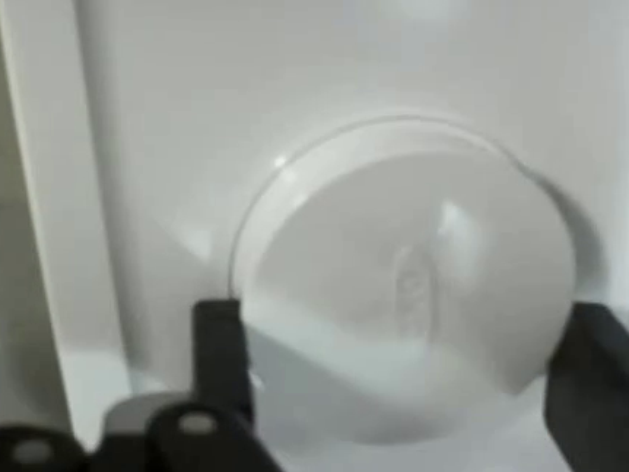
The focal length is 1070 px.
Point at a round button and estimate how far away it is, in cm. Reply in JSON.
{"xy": [406, 260], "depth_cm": 15.7}
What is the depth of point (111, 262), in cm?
16.3
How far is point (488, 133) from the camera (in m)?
0.16
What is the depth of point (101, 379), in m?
0.17
